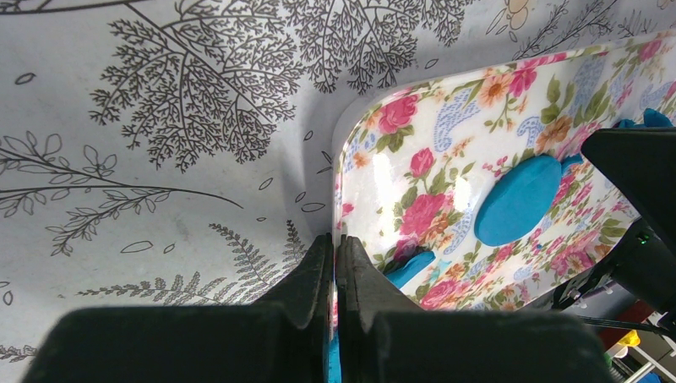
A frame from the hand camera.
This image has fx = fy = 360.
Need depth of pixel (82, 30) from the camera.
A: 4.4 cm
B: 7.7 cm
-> B: 7.7 cm
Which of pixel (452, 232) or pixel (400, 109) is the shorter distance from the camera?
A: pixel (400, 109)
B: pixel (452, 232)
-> A: pixel (400, 109)
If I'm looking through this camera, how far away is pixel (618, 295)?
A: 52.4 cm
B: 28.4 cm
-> A: 52.4 cm
